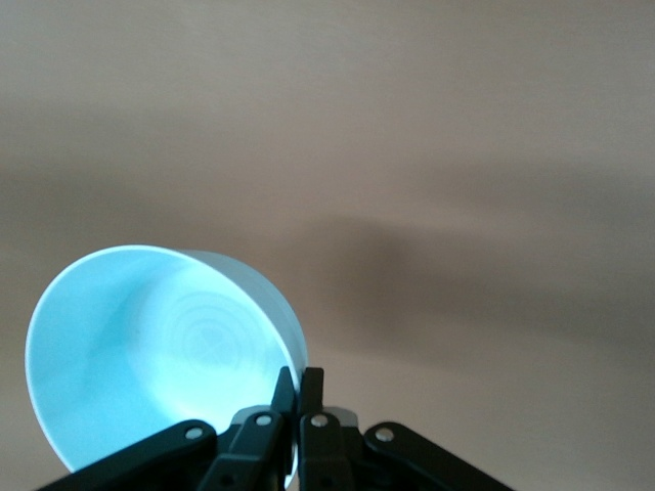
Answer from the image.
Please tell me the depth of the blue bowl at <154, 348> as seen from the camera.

approximately 19 cm

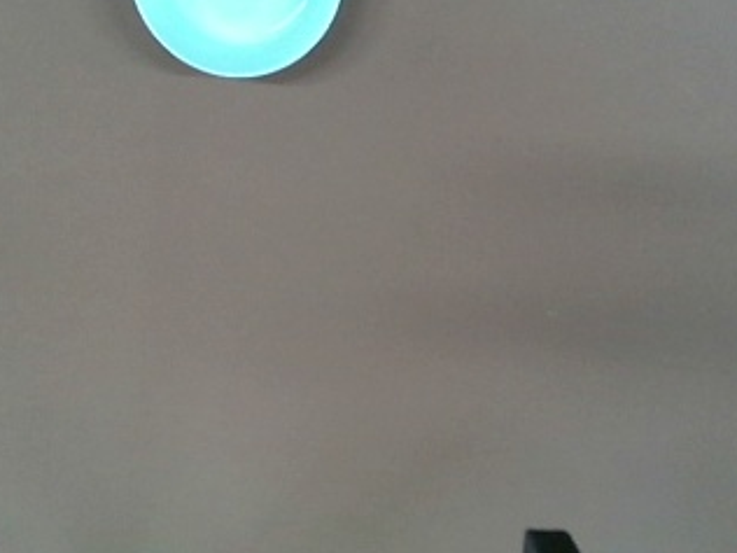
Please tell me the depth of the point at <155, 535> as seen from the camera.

approximately 68 cm

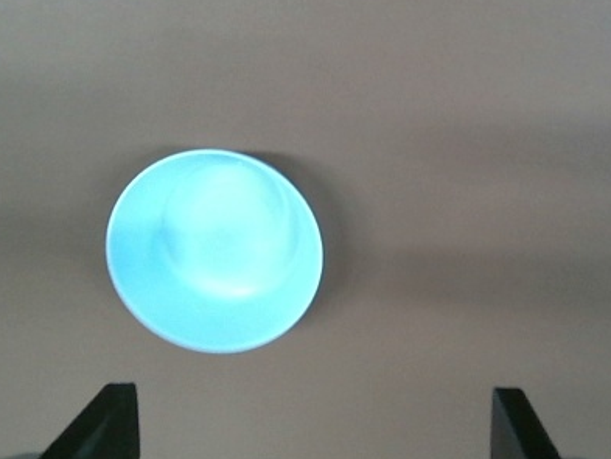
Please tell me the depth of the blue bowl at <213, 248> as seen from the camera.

approximately 38 cm

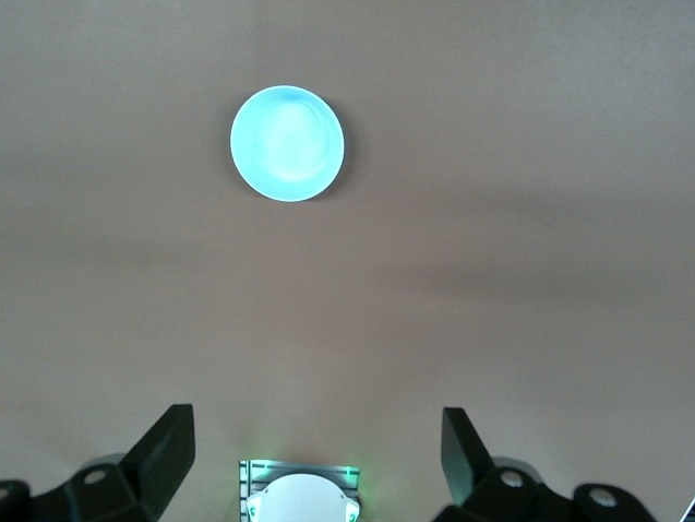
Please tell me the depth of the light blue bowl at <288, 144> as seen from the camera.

approximately 49 cm

